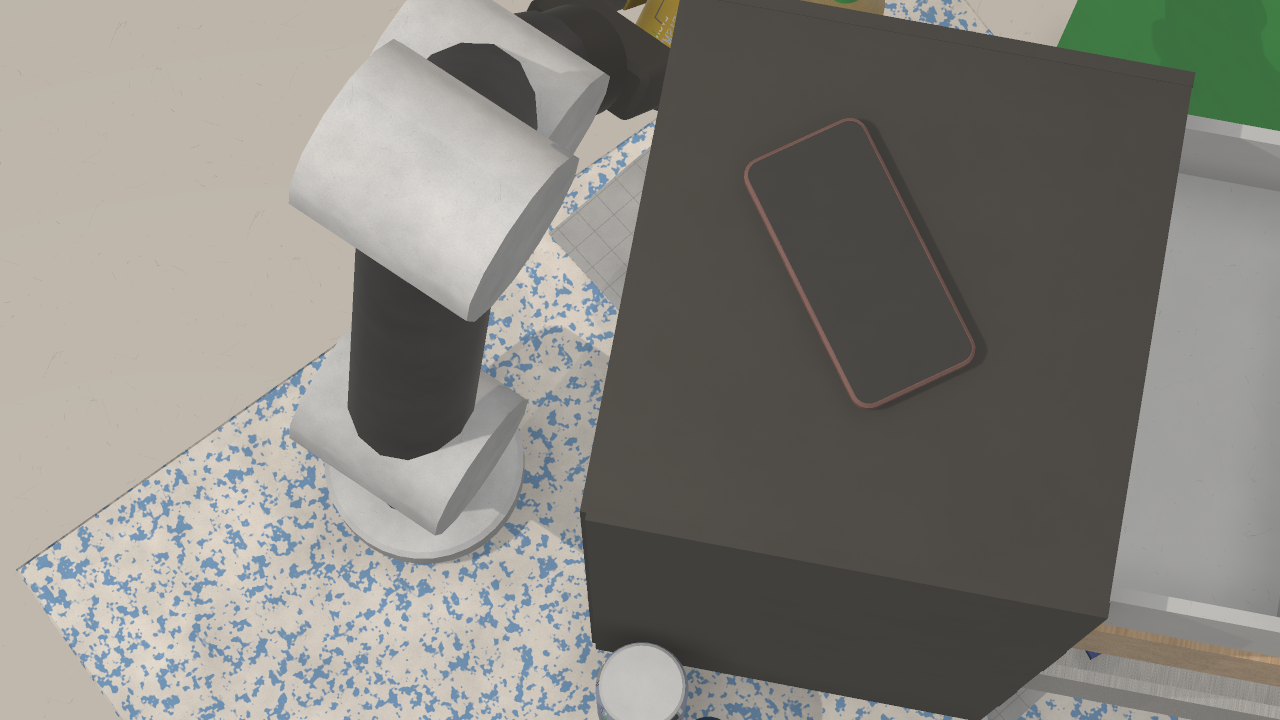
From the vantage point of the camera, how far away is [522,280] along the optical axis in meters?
2.319

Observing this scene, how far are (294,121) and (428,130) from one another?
1582 millimetres

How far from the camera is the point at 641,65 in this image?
2.019 m

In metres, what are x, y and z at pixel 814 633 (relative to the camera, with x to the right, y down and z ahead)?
(0.108, 0.169, 1.941)

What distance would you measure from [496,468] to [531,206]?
596 millimetres

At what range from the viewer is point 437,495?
2.052 meters

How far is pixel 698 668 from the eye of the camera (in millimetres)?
2261

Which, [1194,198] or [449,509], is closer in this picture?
[1194,198]

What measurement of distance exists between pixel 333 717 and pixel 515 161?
0.696 meters

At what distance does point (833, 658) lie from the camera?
204.9 centimetres

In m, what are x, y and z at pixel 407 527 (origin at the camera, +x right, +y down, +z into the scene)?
(-0.166, 0.119, 2.247)

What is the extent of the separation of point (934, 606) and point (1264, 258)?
0.289 metres

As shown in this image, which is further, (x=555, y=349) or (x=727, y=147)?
(x=555, y=349)

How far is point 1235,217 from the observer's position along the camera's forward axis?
1816 mm

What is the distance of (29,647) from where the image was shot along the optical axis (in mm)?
3126

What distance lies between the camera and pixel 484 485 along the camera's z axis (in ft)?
7.393

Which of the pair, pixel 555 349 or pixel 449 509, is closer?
pixel 449 509
